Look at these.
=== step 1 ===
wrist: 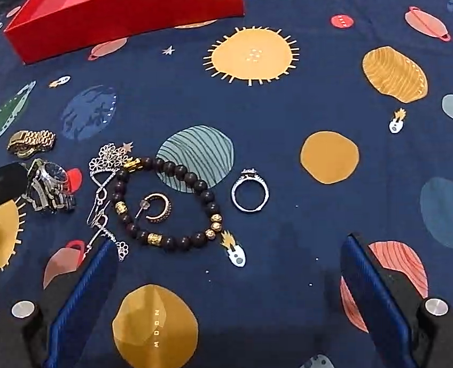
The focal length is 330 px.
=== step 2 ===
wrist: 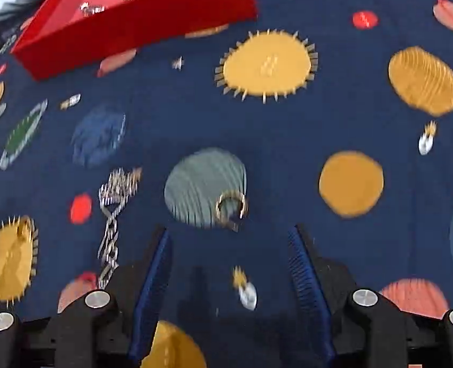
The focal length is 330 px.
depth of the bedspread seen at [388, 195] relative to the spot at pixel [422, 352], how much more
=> around 8.8 cm
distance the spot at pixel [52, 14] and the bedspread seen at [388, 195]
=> around 39.0 cm
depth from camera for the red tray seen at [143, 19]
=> around 24.1 cm
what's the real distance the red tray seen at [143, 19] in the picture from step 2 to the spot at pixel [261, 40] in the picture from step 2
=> around 9.9 cm
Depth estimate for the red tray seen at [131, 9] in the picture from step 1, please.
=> around 25.1 cm
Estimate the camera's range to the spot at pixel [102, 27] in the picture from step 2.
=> around 24.6 cm
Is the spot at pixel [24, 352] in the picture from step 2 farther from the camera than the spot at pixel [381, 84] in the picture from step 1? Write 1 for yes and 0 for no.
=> 0
